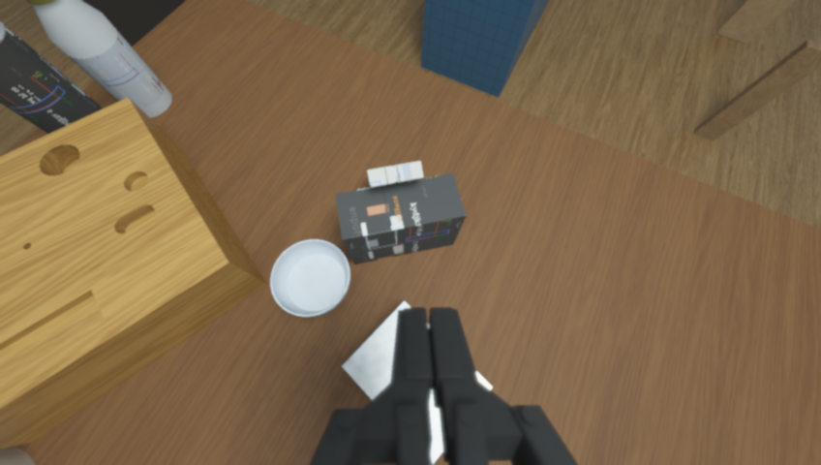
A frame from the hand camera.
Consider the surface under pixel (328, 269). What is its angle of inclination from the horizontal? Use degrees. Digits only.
0
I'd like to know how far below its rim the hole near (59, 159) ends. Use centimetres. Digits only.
2.0
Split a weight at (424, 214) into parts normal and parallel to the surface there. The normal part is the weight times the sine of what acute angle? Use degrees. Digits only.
90
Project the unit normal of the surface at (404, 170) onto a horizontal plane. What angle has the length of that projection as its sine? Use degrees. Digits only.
29
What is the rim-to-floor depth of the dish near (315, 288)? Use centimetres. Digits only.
2.2
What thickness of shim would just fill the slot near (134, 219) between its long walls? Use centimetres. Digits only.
1.5
